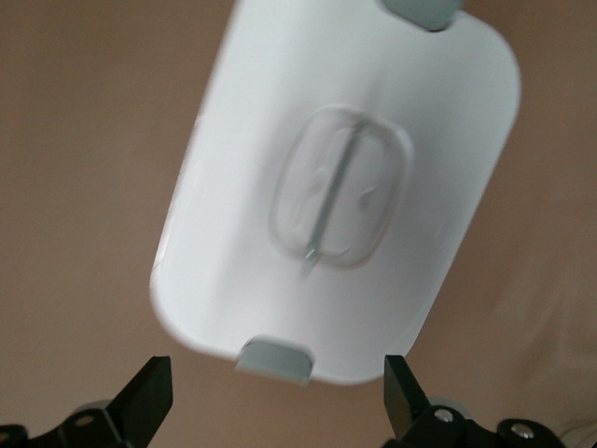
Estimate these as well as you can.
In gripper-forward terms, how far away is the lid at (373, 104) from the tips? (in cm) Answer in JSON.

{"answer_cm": 13}

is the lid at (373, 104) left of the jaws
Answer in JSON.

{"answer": false}

